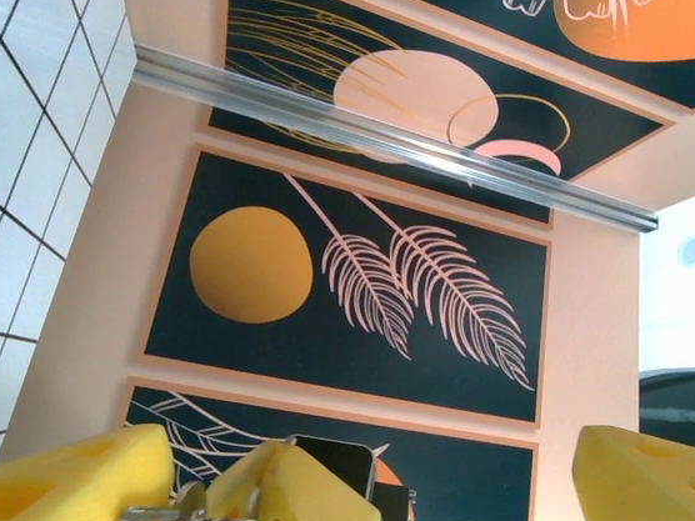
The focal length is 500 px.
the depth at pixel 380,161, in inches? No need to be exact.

The depth is 33 inches.

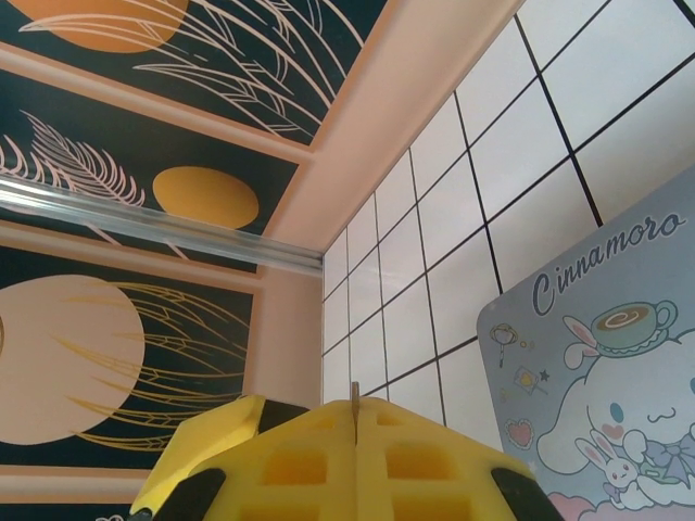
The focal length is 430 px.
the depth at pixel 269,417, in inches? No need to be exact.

The depth is 9 inches.

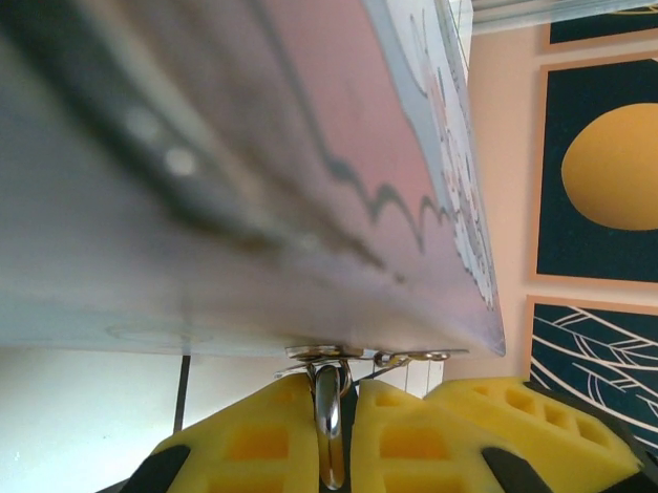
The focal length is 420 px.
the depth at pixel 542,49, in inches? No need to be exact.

The depth is 25 inches.

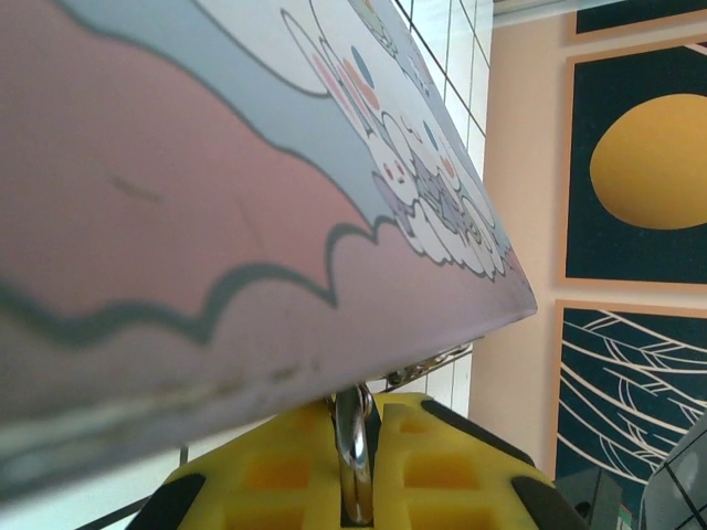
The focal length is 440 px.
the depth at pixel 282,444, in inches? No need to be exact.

The depth is 3 inches.

